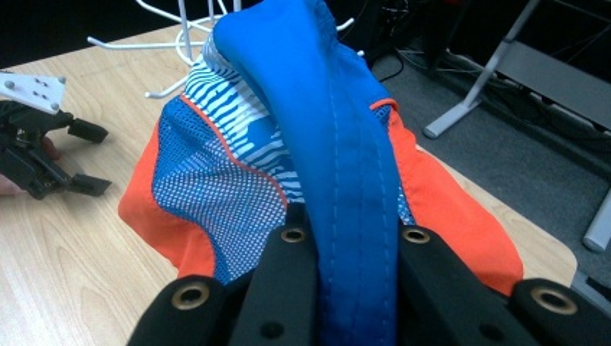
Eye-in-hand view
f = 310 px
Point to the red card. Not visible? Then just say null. null
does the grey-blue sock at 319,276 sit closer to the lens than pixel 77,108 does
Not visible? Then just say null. null
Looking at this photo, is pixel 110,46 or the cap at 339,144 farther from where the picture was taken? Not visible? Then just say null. pixel 110,46
